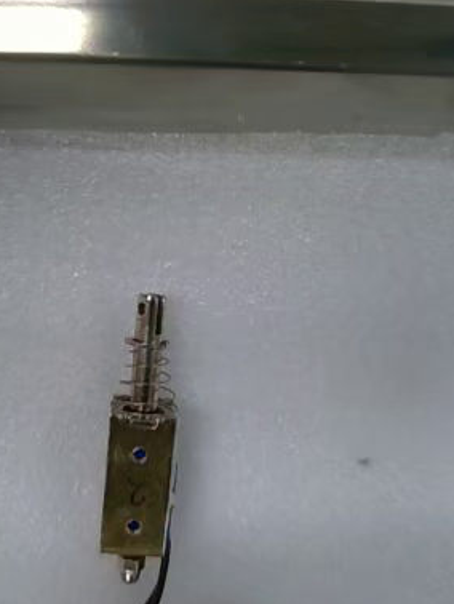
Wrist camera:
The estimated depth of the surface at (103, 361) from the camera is 13.5 centimeters.
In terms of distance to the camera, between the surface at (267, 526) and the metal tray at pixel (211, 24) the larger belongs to the surface at (267, 526).
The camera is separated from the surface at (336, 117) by 12.8 centimeters.
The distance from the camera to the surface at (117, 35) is 10.1 centimeters.
